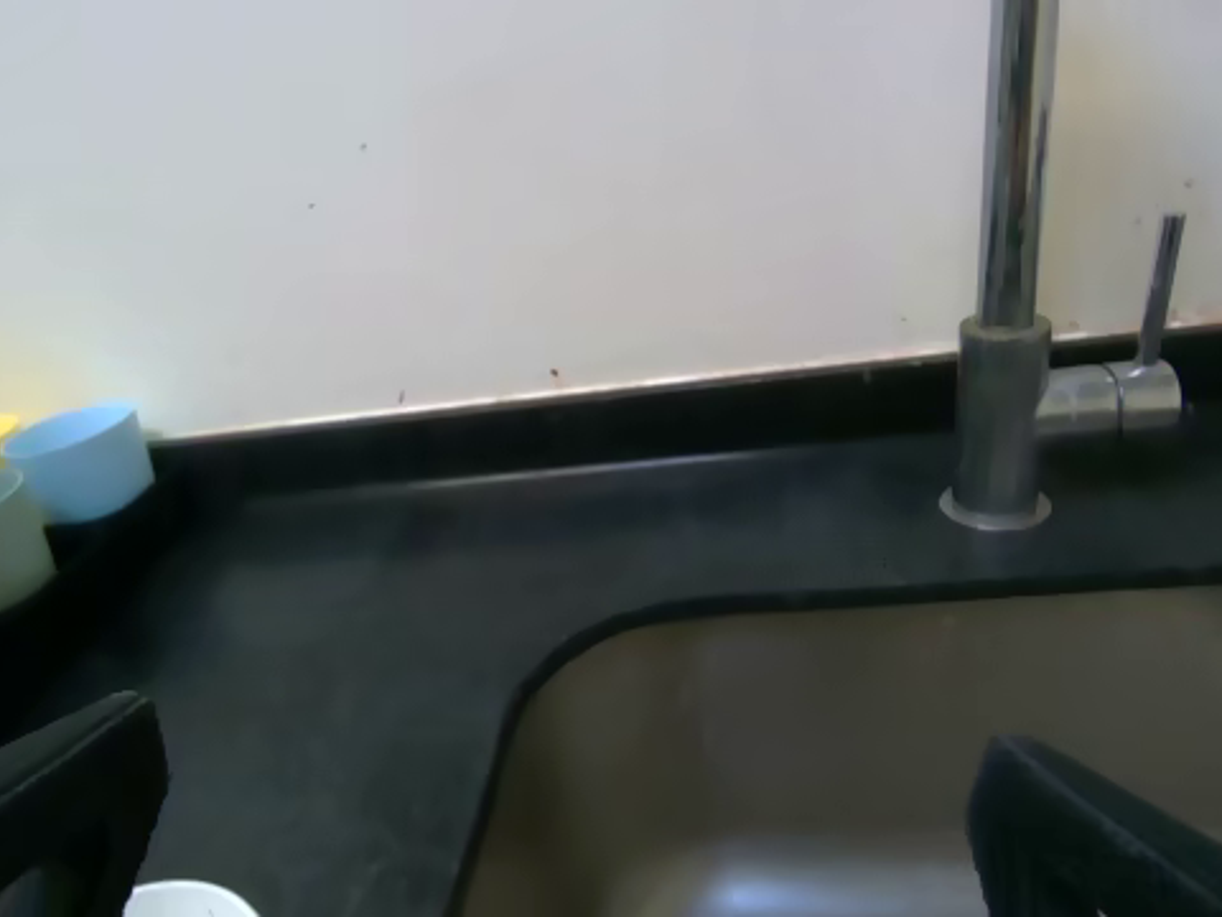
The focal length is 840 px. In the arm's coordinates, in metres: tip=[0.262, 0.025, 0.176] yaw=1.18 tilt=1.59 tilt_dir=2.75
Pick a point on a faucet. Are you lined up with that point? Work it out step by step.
Faucet: pixel (1024, 403)
Spot straight below the gripper: below the image
Error right in the image ≈ 0.179 m
Error up in the image ≈ 0.269 m
Image right, in the arm's axes = (cos(yaw), sin(yaw)) = (cos(1.18), sin(1.18)) = (0.381, 0.925)
Image up, in the arm's axes = (-sin(yaw), cos(yaw)) = (-0.925, 0.381)
Move = error right * image right + error up * image up = 0.179 * (0.381, 0.925) + 0.269 * (-0.925, 0.381) = (-0.181, 0.268) m
New position = tip + move = (0.262, 0.025) + (-0.181, 0.268) = (0.081, 0.293) m
Distance to move = sqrt((-0.181)^2 + 0.268^2) = 0.323 m
Lined up (within 0.02 m)? 0.323 >= 0.02, so no
